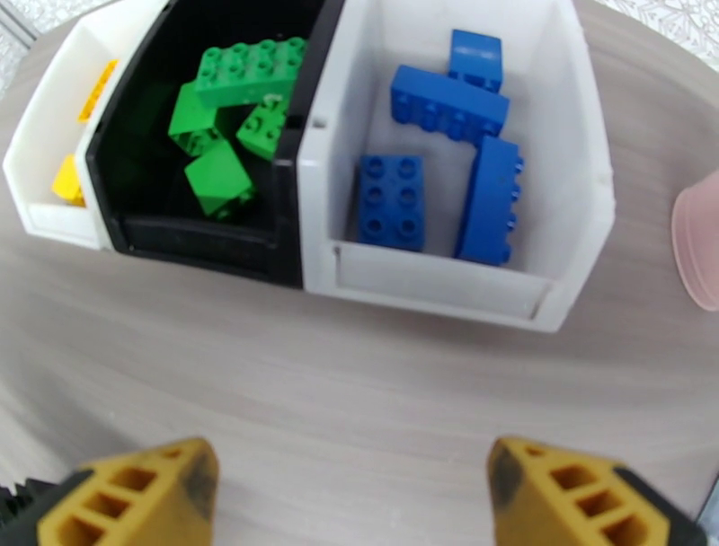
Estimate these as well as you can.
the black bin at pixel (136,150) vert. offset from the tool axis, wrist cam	up by 6.7 cm
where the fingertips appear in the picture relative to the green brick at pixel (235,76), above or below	below
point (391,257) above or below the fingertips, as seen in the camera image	above
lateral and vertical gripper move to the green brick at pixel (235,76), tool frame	left by 6.6 cm and up by 10.0 cm
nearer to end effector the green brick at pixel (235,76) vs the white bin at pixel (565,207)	the white bin
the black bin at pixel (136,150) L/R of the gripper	left
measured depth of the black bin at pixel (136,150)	17.4 cm
